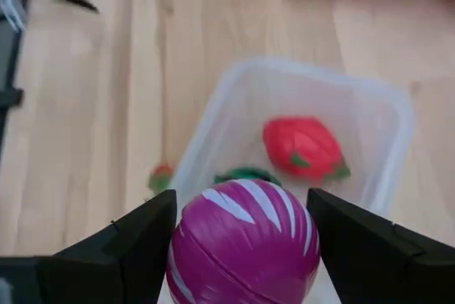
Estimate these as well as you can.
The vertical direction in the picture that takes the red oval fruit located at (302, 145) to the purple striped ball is down.
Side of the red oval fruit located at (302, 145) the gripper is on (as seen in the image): left
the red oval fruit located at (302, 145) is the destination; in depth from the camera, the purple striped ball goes farther
